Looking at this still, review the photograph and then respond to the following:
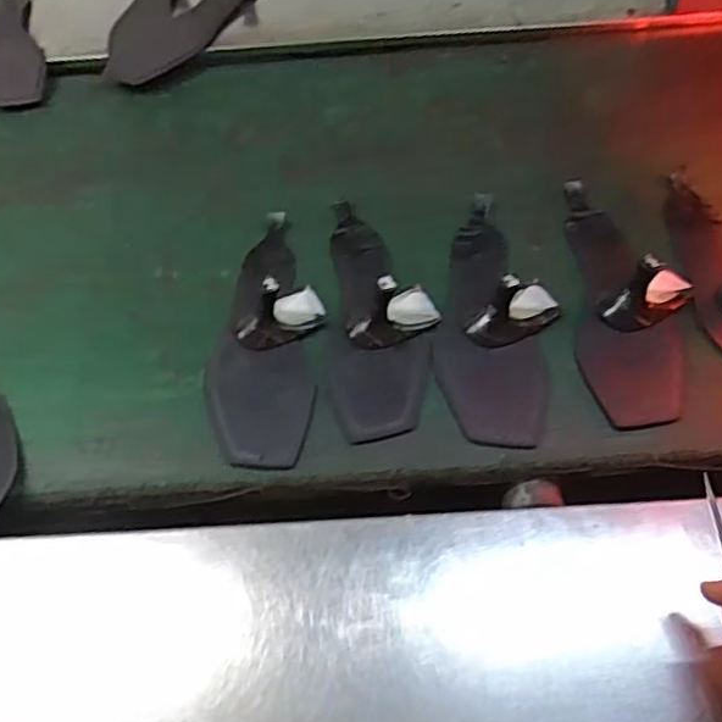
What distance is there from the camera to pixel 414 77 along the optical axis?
0.772 m

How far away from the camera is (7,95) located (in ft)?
2.577

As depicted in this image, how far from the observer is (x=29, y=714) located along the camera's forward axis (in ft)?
1.346

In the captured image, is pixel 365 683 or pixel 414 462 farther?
pixel 414 462

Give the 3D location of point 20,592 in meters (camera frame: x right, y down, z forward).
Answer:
(-0.227, 0.154, 0.456)

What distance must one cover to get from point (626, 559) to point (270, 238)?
0.409m

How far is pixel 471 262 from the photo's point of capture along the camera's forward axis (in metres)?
0.618

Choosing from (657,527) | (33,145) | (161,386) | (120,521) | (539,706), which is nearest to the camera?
(539,706)

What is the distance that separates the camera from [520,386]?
21.43 inches

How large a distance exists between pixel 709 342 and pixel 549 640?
28.2 cm

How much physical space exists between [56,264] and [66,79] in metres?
0.287

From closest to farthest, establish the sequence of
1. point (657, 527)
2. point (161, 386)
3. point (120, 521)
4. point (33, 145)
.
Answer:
1. point (657, 527)
2. point (120, 521)
3. point (161, 386)
4. point (33, 145)

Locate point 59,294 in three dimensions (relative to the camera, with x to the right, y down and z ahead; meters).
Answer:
(-0.277, -0.061, 0.633)

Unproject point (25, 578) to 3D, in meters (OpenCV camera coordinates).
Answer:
(-0.226, 0.147, 0.462)

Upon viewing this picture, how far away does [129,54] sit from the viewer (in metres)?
0.811

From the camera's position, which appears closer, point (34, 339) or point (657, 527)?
point (657, 527)

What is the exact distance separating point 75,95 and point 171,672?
662 millimetres

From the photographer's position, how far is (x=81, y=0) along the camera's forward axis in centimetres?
91.5

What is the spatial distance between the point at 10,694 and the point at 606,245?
57.4 cm

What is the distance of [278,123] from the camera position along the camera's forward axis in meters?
0.745

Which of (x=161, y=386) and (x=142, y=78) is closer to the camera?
(x=161, y=386)

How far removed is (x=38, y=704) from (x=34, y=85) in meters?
0.673

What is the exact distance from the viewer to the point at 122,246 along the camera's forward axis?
0.664 metres
